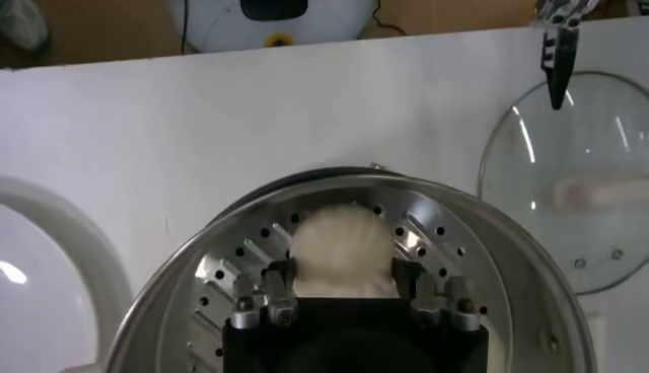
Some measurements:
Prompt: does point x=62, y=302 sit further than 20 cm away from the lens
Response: Yes.

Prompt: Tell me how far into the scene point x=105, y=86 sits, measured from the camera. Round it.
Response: Depth: 36 cm.

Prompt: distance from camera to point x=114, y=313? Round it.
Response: About 38 cm.

